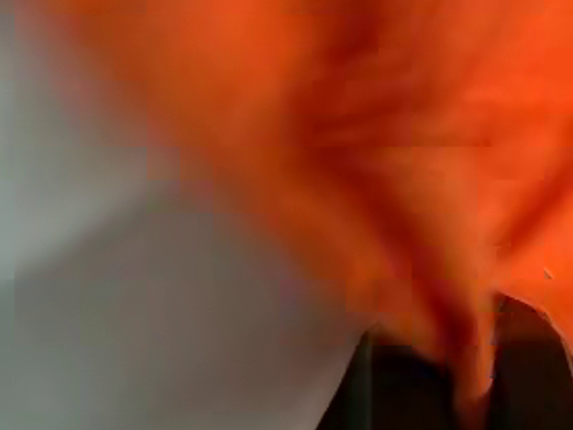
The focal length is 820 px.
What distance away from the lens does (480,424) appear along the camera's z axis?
67mm

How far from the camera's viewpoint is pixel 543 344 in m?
0.070

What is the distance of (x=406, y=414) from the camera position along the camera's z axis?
0.065 metres

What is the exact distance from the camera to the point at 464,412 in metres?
0.068

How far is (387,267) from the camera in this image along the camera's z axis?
2.80 inches

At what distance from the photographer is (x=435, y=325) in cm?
7.2

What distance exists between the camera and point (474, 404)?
6.8cm

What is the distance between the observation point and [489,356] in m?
0.070
